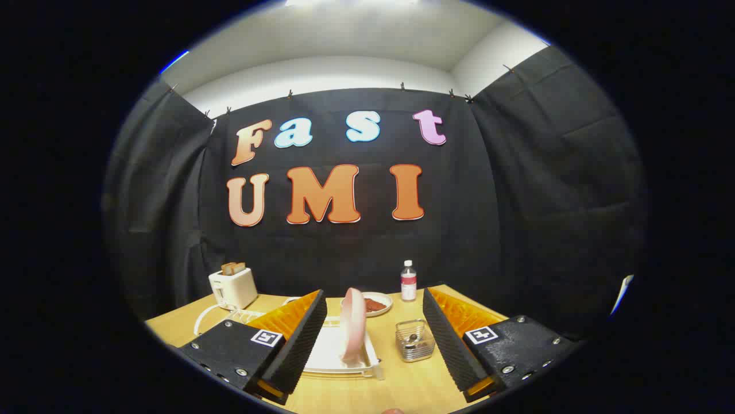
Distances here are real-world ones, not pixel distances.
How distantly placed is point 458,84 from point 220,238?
6.685 ft

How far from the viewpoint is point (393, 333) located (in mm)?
440

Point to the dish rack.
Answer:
[336,359]

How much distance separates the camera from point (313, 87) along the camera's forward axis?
953mm

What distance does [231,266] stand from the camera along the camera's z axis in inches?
21.46

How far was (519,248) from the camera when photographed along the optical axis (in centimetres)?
70.3

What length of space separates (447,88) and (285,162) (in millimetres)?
1278

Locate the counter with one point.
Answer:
(402, 385)

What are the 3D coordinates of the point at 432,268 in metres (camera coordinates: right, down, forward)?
(0.285, 0.292, 0.816)

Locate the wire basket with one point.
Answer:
(414,340)

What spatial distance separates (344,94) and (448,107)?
0.659 m

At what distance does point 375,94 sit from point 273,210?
3.170 feet

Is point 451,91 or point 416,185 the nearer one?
point 416,185

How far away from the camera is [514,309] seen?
0.652 m

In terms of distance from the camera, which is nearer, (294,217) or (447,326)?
(447,326)

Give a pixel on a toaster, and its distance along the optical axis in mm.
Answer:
[232, 287], 474 mm

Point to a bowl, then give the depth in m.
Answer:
[376, 303], 0.651 m

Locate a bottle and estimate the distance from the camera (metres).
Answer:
[408,280], 0.636 metres

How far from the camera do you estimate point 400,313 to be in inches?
22.20

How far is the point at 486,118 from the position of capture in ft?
2.715

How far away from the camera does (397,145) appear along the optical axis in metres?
0.884

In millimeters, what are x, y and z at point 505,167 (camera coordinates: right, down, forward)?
(701, -282, 780)

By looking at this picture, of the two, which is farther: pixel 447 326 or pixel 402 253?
pixel 402 253
